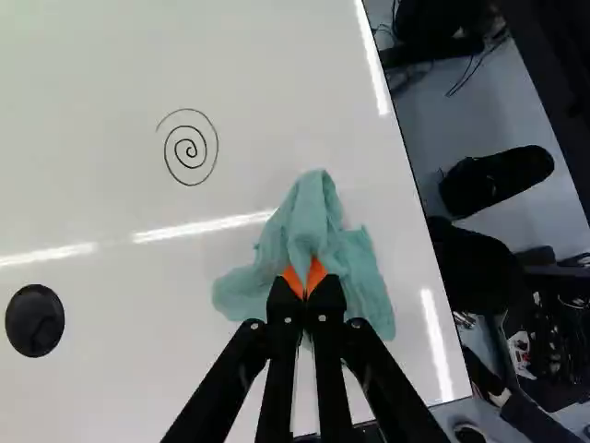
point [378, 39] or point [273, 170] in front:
Point [273, 170].
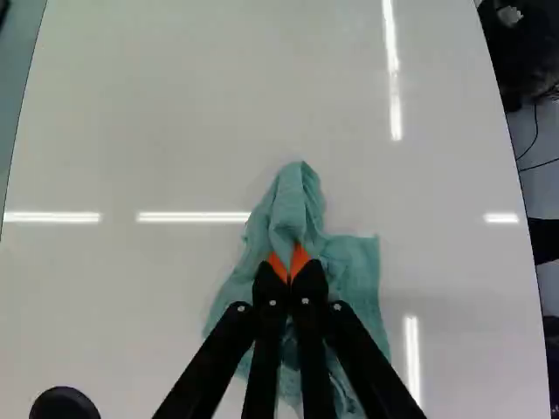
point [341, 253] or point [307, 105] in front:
Point [341, 253].
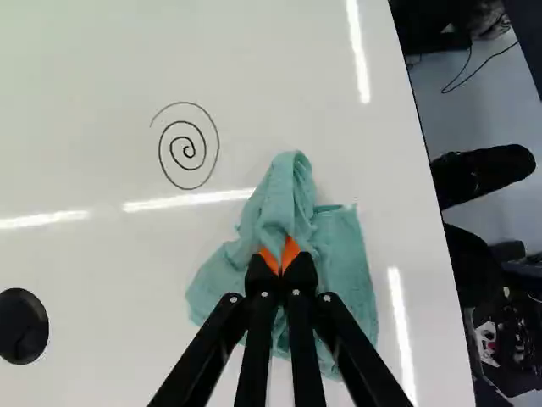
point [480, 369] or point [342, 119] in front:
Point [342, 119].
